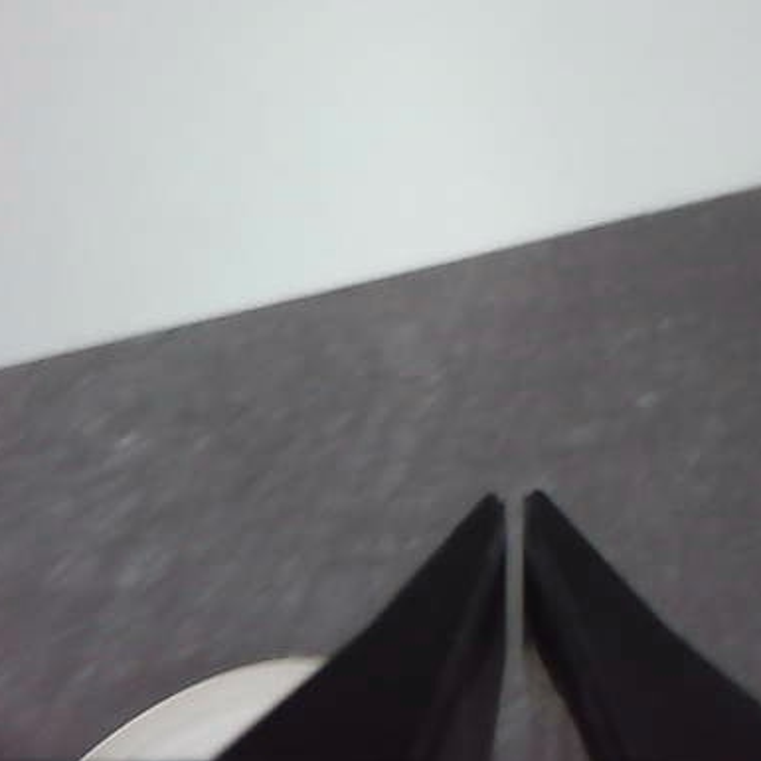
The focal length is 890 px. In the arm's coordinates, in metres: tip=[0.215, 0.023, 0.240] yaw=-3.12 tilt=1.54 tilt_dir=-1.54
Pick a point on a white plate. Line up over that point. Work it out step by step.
White plate: at (208, 716)
Going straight down, the gripper lands: below the picture
Error right in the picture ≈ -0.211 m
Error up in the picture ≈ 0.196 m
Picture right, in the arm's axes = (cos(yaw), sin(yaw)) = (cos(-3.12), sin(-3.12)) = (-1.000, -0.022)
Picture up, in the arm's axes = (-sin(yaw), cos(yaw)) = (0.022, -1.000)
Move = error right * picture right + error up * picture up = -0.211 * (-1.000, -0.022) + 0.196 * (0.022, -1.000) = (0.215, -0.191) m
Goal = tip + move = (0.215, 0.023) + (0.215, -0.191) = (0.430, -0.168) m
Distance to move = sqrt(0.215^2 + (-0.191)^2) = 0.288 m
Lined up to begin with (within 0.02 m)? 0.288 >= 0.02, so no
